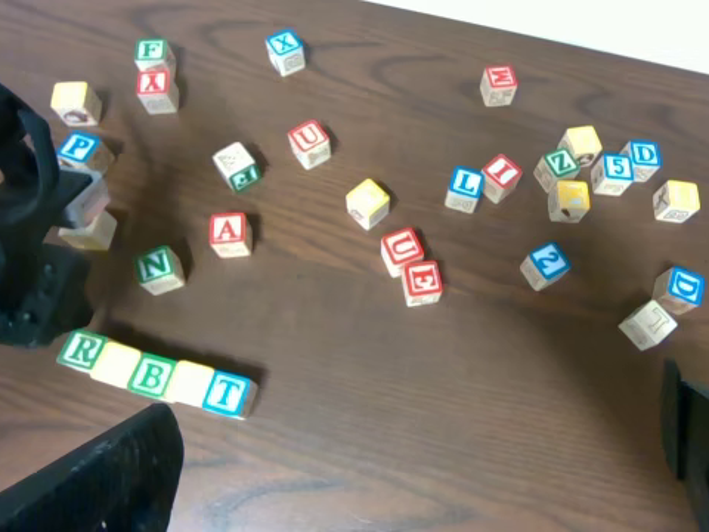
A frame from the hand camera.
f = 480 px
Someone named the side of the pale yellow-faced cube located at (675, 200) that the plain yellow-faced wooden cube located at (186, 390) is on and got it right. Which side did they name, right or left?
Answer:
left
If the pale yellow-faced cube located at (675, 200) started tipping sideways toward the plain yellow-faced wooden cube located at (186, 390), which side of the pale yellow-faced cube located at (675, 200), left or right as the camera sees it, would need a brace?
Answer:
left
